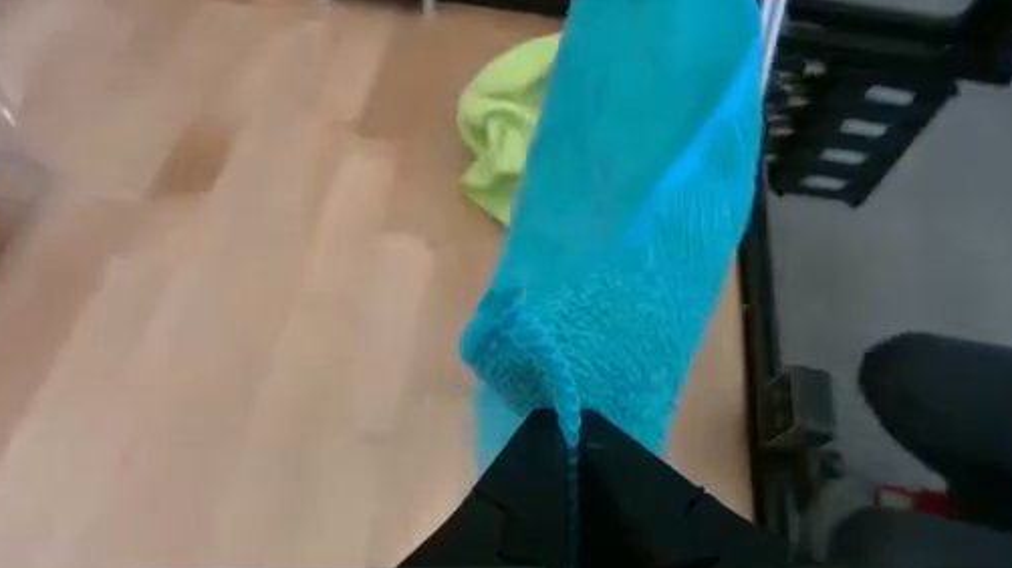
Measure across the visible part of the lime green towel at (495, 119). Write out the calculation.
True size: about 13.2 cm
Edge pixels: (473, 201), (516, 47)
Apparent size = sqrt((516 - 473)^2 + (201 - 47)^2) = 160 px
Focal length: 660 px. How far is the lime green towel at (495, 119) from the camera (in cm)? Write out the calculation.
Depth = focal length * true size / apparent size = 660 * 13.2 / 160 = 54.5 cm
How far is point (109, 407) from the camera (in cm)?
42.2
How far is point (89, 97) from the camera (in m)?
0.56
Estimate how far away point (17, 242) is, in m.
0.48
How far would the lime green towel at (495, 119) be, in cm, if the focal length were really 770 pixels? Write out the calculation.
Depth = focal length * true size / apparent size = 770 * 13.2 / 160 = 63.5 cm
